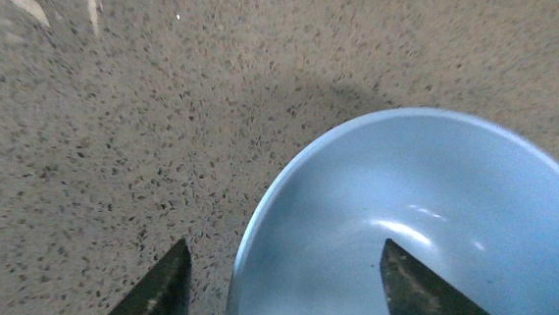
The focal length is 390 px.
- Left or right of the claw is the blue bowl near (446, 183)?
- right
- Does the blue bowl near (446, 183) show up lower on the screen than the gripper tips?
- no
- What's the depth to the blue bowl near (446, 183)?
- about 14.6cm
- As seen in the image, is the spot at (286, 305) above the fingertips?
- no
